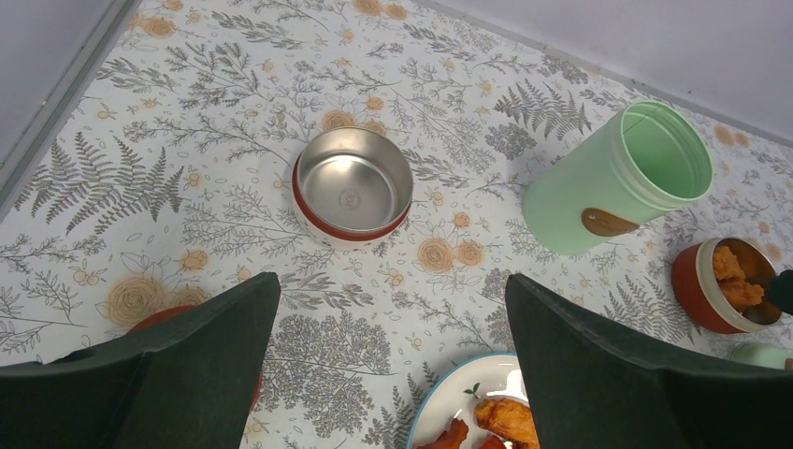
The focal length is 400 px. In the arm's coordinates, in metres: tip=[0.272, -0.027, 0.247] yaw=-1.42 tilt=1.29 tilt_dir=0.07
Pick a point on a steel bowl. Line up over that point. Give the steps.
Steel bowl: pixel (351, 173)
Where the gripper would land: (324, 351)
Offset right in the picture ≈ 0.012 m
Offset up in the picture ≈ 0.181 m
Picture right, in the arm's axes = (cos(yaw), sin(yaw)) = (cos(-1.42), sin(-1.42)) = (0.150, -0.989)
Picture up, in the arm's axes = (-sin(yaw), cos(yaw)) = (0.989, 0.150)
Move = offset right × picture right + offset up × picture up = 0.012 × (0.150, -0.989) + 0.181 × (0.989, 0.150) = (0.181, 0.015) m
Target = tip + move = (0.272, -0.027) + (0.181, 0.015) = (0.453, -0.012) m
Distance to move = √(0.181² + 0.015²) = 0.182 m
Lined up already (within 0.02 m)? 0.182 ≥ 0.02, so no
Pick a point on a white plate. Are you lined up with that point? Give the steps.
White plate: pixel (491, 369)
Where the gripper would land: (324, 351)
Offset right in the picture ≈ 0.160 m
Offset up in the picture ≈ -0.013 m
Picture right, in the arm's axes = (cos(yaw), sin(yaw)) = (cos(-1.42), sin(-1.42)) = (0.150, -0.989)
Picture up, in the arm's axes = (-sin(yaw), cos(yaw)) = (0.989, 0.150)
Move = offset right × picture right + offset up × picture up = 0.160 × (0.150, -0.989) + (-0.013) × (0.989, 0.150) = (0.011, -0.160) m
Target = tip + move = (0.272, -0.027) + (0.011, -0.160) = (0.283, -0.187) m
Distance to move = √(0.011² + (-0.160)²) = 0.160 m
Lined up (within 0.02 m)? 0.160 ≥ 0.02, so no
